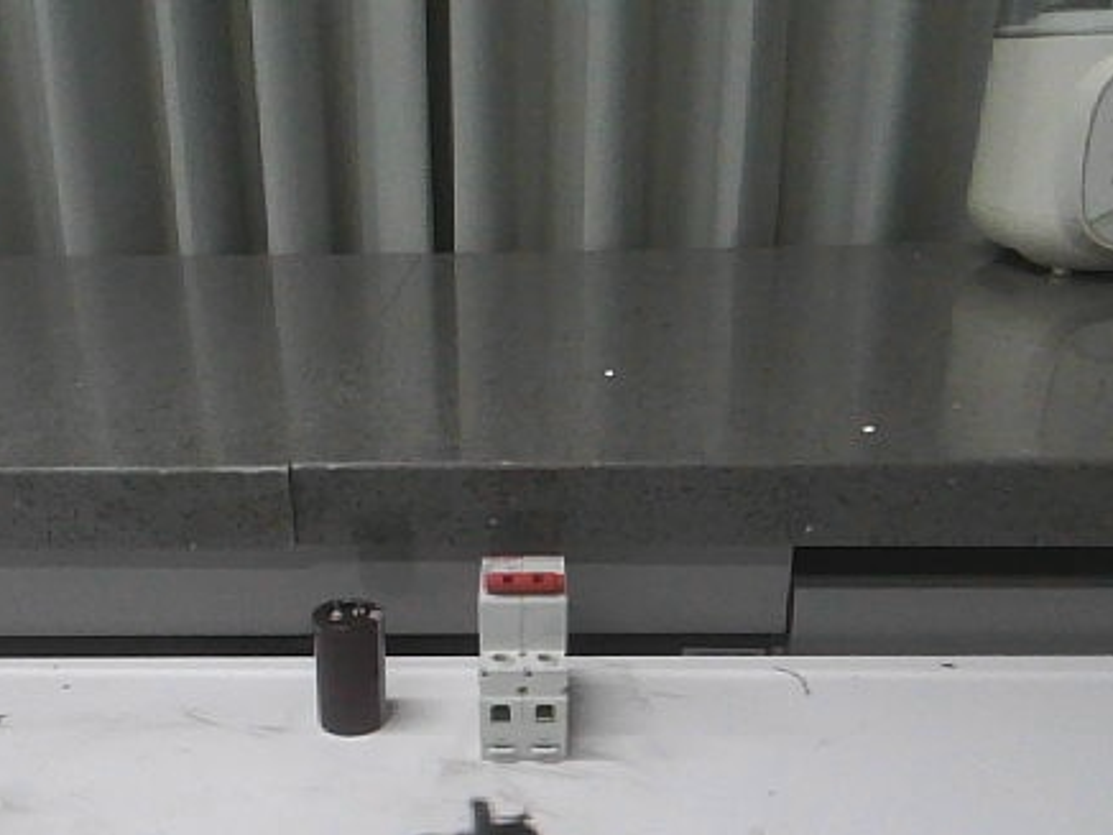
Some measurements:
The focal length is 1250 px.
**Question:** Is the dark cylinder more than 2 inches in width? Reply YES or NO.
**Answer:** NO

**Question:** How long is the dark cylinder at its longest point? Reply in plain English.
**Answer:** At full length, the dark cylinder measures close to 2.2 inches.

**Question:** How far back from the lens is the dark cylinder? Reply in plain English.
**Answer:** The distance between the lens and the dark cylinder is 20.1 inches.

